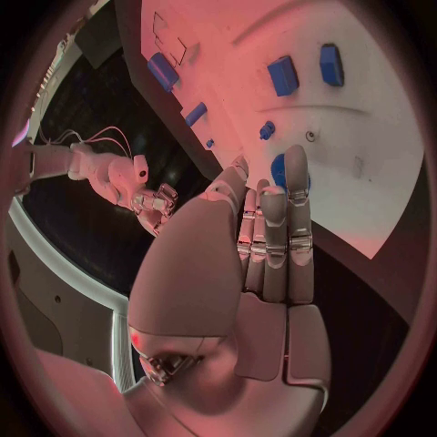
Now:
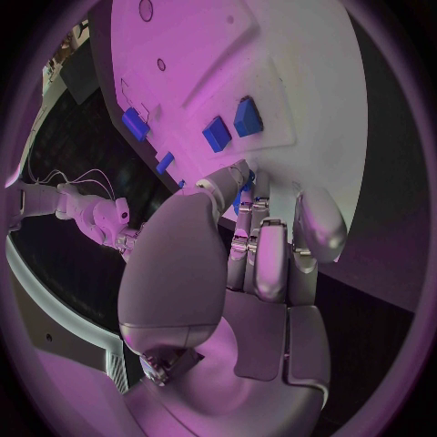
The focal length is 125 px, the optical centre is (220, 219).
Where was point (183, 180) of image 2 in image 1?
[212, 140]
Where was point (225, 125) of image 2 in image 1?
[294, 68]
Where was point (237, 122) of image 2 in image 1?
[326, 62]
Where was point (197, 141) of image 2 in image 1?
[246, 86]
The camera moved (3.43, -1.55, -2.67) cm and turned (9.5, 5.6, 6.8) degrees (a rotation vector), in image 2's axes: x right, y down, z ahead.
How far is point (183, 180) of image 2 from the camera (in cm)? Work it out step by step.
Same point in image 1: (212, 140)
Lens distortion: too large to triangulate
Depth: about 29.9 cm
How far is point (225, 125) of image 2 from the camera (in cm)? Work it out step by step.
Same point in image 1: (294, 68)
Lens distortion: too large to triangulate
Depth: about 10.4 cm
